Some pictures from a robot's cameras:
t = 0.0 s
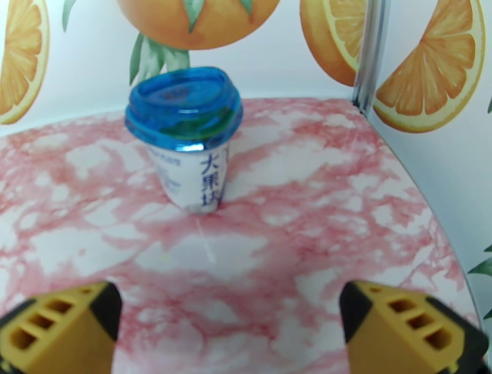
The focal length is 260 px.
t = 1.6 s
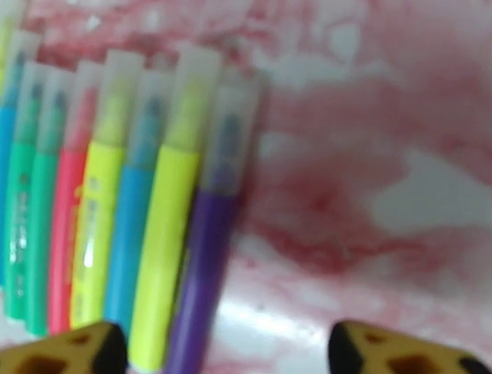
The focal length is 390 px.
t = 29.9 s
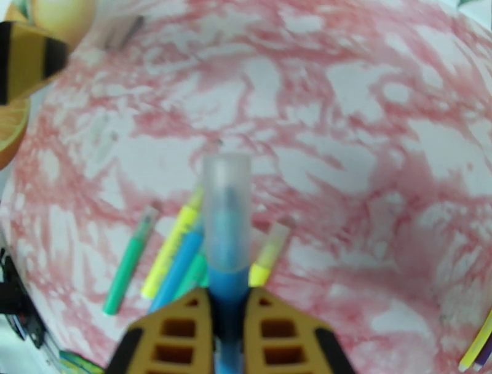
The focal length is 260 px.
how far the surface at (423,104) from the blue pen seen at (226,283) Around 0.234 m.
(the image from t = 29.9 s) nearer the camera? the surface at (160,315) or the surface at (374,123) That would be the surface at (160,315).
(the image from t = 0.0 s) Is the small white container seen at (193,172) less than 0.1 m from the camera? No
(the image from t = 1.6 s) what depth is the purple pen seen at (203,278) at The purple pen seen at (203,278) sits about 0.137 m away.
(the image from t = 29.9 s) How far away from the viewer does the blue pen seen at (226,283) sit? About 0.077 m from the camera.
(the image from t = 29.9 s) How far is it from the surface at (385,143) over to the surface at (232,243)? 0.178 m or so.
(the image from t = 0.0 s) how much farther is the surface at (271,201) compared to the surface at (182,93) It's 0.064 m farther away.
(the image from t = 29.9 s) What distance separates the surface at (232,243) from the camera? It's about 0.075 m away.
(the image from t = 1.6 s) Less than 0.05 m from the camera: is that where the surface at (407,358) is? No
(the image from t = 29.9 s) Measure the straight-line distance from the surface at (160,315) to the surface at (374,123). roughly 0.213 m
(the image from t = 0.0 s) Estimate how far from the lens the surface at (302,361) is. Depth: 0.137 m.
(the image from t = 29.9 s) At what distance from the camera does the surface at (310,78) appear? I'd estimate 0.228 m.
